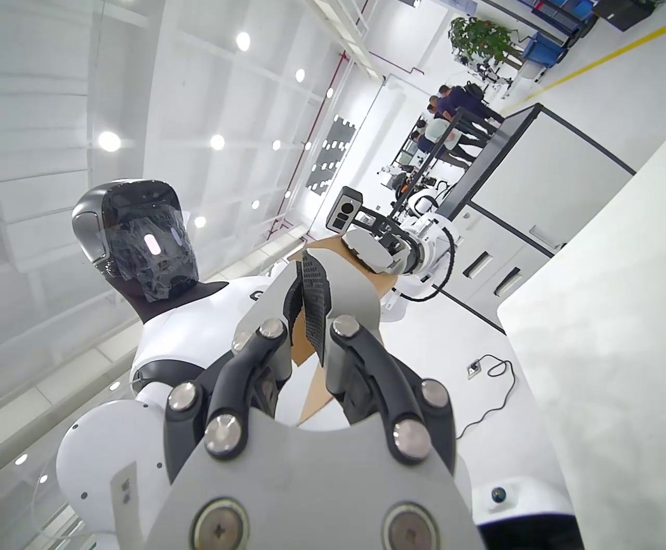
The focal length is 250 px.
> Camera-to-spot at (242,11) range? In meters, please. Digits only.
3.65
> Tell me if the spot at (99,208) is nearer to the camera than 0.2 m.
Nope
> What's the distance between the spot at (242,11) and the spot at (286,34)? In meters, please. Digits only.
1.12
